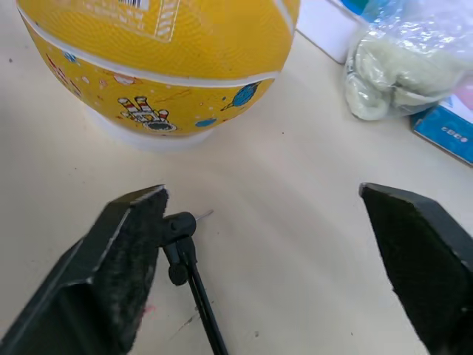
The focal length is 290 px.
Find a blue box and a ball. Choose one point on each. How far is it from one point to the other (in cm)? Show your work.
Blue box: at (446, 125), depth ≈ 33.1 cm
Ball: at (163, 66), depth ≈ 12.3 cm
Offset across the image ≈ 27.3 cm
Depth offset = 33.1 - 12.3 = 20.8 cm
Distance = sqrt(offset across the image^2 + depth offset^2) = sqrt(27.3^2 + 20.8^2) = 34.3 cm
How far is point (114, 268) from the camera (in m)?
0.06
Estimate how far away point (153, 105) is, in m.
0.14
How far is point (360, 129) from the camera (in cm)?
32.0
